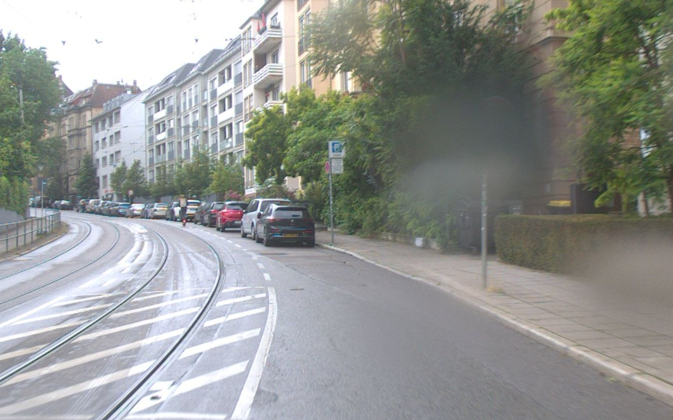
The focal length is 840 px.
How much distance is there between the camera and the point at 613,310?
1113 centimetres

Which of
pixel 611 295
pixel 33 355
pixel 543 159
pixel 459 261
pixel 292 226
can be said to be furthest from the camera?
pixel 292 226

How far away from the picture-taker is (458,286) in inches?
596

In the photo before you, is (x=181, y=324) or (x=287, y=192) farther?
(x=287, y=192)

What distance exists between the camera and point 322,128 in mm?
38968

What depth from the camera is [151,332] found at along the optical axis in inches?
442

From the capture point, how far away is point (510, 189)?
89.9 ft

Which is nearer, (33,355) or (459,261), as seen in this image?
(33,355)

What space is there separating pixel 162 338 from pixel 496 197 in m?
16.4

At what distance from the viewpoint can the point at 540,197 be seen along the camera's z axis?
2520 centimetres

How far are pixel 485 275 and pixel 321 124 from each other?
84.2 feet

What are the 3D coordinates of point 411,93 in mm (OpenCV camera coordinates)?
(2192, -3213, 24126)

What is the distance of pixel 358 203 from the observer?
34.1 meters

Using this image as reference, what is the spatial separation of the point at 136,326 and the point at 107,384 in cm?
388

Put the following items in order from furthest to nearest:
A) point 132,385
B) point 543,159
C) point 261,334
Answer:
point 543,159 > point 261,334 > point 132,385

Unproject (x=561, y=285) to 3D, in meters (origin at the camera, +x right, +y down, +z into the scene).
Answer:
(3.94, 1.26, 14.45)

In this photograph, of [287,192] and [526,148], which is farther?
[287,192]

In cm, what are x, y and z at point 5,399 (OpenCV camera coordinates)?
(-290, 159, 761)

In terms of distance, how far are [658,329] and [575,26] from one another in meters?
7.42

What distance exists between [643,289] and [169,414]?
316 inches

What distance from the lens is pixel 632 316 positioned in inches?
415

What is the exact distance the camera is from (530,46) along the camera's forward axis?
25445mm

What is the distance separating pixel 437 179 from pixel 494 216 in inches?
89.0
